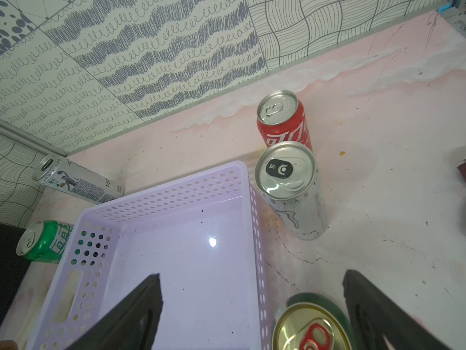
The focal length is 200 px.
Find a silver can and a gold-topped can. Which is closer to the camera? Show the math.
Silver can: pixel (287, 173), depth: about 16.8 cm
Gold-topped can: pixel (310, 323), depth: about 14.1 cm
Comparison: 14.1 < 16.8
Closer: gold-topped can
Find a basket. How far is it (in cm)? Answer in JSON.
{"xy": [181, 230], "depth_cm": 36.0}
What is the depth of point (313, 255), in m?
0.262
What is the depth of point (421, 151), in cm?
27.1
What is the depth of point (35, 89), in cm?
51.8
